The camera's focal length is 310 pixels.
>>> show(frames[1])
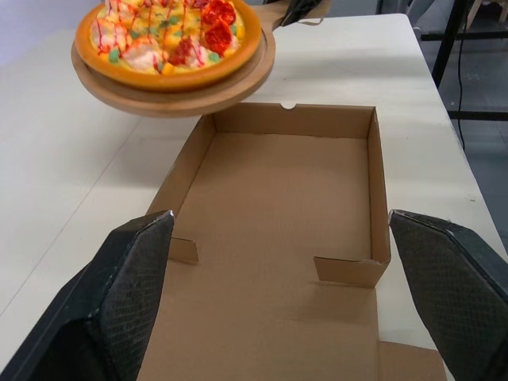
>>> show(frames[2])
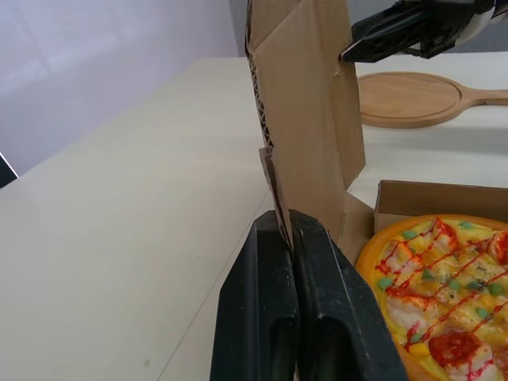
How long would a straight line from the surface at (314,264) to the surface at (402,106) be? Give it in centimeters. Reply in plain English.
About 49.1 cm.

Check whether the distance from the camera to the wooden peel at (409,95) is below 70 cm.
yes

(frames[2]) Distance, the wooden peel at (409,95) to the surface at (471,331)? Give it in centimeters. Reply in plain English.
Just about 40.7 cm.

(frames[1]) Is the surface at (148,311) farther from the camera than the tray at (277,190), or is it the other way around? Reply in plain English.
I think the tray at (277,190).

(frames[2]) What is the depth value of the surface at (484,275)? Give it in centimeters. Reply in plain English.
It's roughly 22.7 cm from the lens.

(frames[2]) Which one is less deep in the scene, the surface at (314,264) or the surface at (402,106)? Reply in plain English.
Should be the surface at (314,264).

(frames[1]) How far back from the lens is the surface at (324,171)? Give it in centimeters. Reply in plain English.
33.5 cm from the camera.

